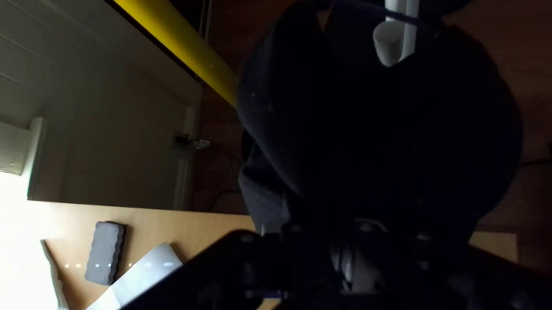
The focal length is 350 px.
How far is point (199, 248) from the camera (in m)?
0.554
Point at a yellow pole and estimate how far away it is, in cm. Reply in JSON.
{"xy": [153, 12], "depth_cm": 58.9}
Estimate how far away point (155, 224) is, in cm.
59.6
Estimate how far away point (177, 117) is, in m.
1.370
